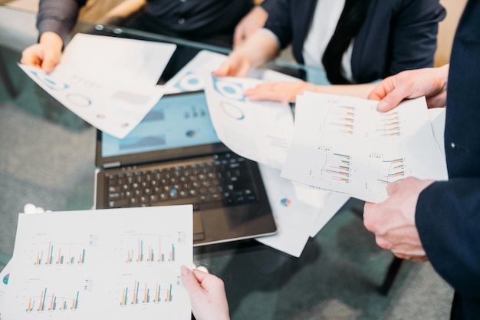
Prompt: What is the depth value of the white paper document at pixel [361, 146]?
Response: The camera is separated from the white paper document at pixel [361, 146] by 1.16m.

Prompt: What is the direct line distance between the laptop keyboard at pixel [184, 185] and the laptop screen at pixel [164, 131]?
Response: The segment joining the laptop keyboard at pixel [184, 185] and the laptop screen at pixel [164, 131] has a length of 0.16m.

Prompt: Which has the larger distance to the camera, the point at [386, 167] or the laptop screen at pixel [164, 131]?
Response: Of the pair the point at [386, 167] and the laptop screen at pixel [164, 131], the one farther out is the laptop screen at pixel [164, 131].

Prompt: Need depth of the laptop keyboard at pixel [184, 185] from the camera.
Response: Relative to the camera, the laptop keyboard at pixel [184, 185] sits at a depth of 1.24m.

Prompt: I'd like the distance from the camera to the black laptop at pixel [184, 173].
Response: The depth of the black laptop at pixel [184, 173] is 1.26m.

